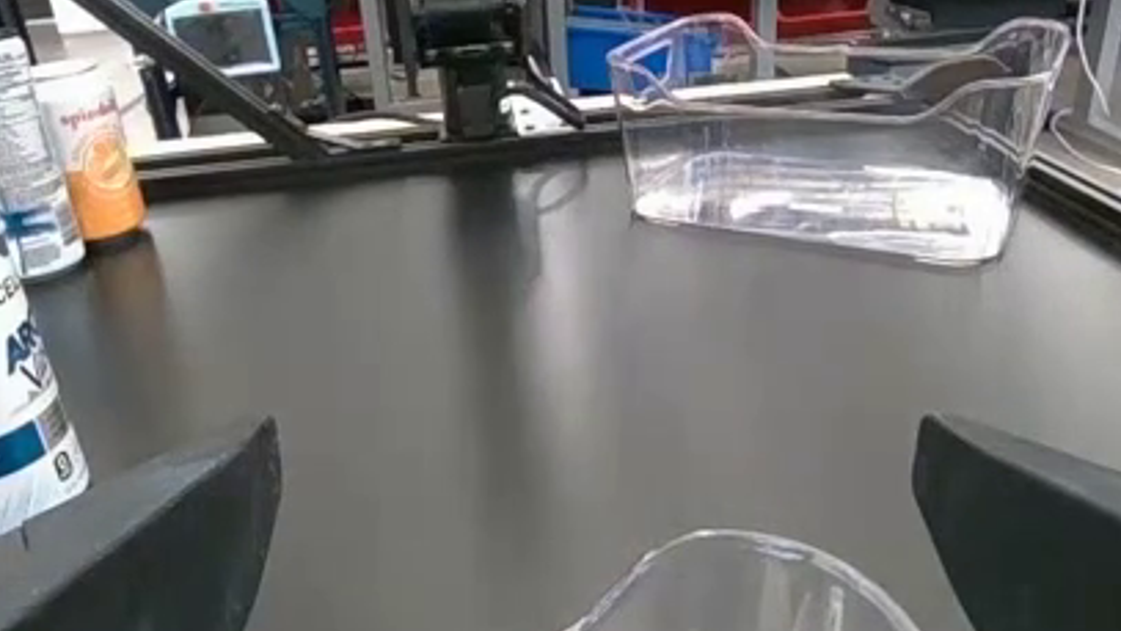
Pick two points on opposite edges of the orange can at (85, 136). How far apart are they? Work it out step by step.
Actual size ≈ 12.8 cm
Edge pixels: (65, 61), (113, 239)
Size in the image = √((113 - 65)² + (239 - 61)²) = 184 px
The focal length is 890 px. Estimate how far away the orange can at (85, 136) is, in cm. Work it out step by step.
Distance from the camera = focal length · actual size / size in the image = 890 · 12.8 / 184 = 61.9 cm
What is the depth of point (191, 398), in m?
0.449
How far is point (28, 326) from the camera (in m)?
0.349
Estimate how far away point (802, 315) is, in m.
0.476
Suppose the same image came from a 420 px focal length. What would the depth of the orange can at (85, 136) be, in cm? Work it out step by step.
Distance from the camera = focal length · actual size / size in the image = 420 · 12.8 / 184 = 29.2 cm
